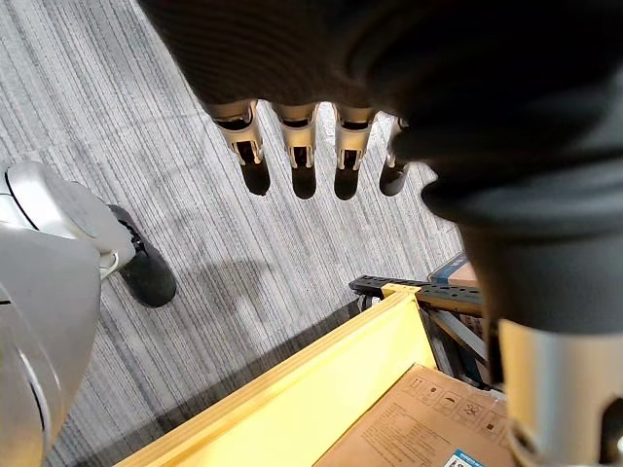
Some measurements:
### Find the distance between the surface at (153, 263) and the camera.
51.1 cm

### How far away does the cardboard box at (408, 424) sit from the point where this was shot?
44.1 cm

### Find the distance between the surface at (156, 334) and the camera.
53.5 cm

### How far back from the lens is the surface at (349, 137)?
13.4 cm

### The surface at (331, 75) vs the surface at (193, 256), which is nearer the lens?
the surface at (331, 75)

### Distance from the surface at (153, 263) to the cardboard box at (408, 424)?
48.7 cm

